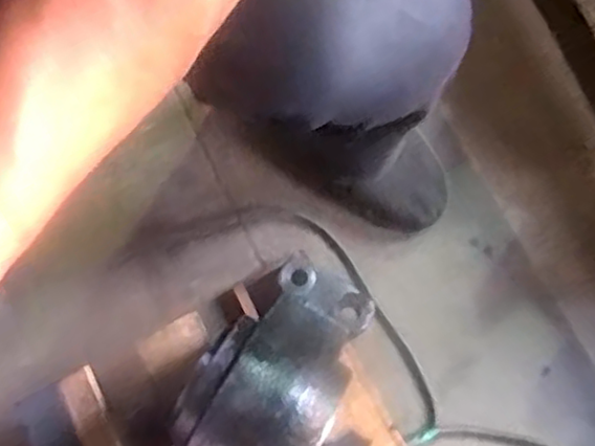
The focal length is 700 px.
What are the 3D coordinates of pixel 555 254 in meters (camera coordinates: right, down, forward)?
(0.265, 0.028, 0.734)

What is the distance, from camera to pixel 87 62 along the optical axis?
23.2 centimetres

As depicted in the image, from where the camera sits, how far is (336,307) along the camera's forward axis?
1.889 ft

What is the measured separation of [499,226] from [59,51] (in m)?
0.582

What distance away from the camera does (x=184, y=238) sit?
71.2 cm

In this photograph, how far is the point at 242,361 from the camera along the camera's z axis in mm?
499

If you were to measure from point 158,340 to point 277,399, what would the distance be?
0.154m

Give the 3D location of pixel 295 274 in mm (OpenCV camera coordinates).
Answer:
(-2, 39, 593)

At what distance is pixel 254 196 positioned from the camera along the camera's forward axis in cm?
72.6

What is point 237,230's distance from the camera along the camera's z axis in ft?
2.364

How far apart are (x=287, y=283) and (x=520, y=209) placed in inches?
11.48

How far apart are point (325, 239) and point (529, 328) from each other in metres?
0.220

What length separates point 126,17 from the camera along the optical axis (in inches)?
8.98

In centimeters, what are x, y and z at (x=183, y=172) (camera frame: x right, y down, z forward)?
(-11.8, -5.7, 72.8)

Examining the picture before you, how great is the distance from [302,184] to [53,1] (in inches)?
20.11

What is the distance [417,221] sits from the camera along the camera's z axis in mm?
687

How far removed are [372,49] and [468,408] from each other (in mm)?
520

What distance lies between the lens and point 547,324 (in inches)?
28.45
